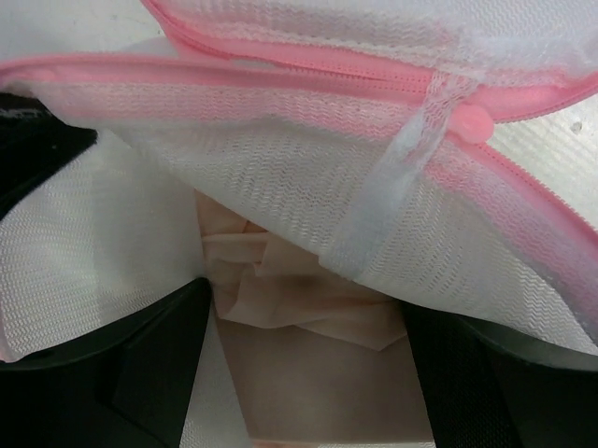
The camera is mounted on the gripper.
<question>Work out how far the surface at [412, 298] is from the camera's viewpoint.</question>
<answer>around 8.9 cm</answer>
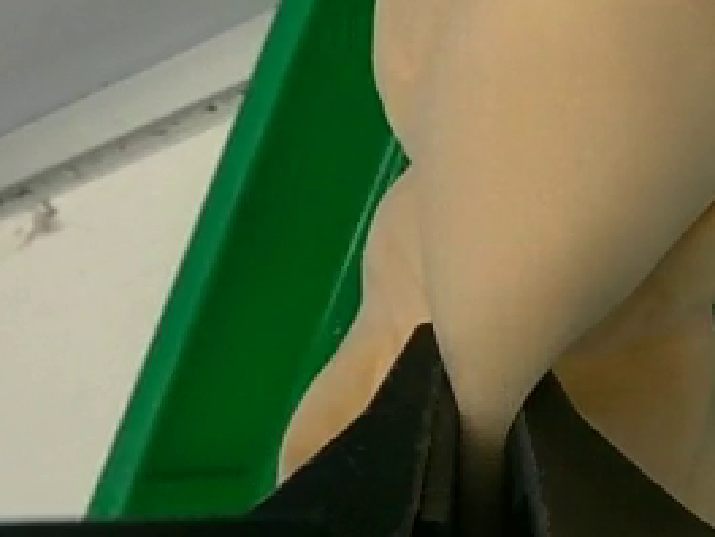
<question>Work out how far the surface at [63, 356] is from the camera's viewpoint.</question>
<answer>around 37.9 cm</answer>
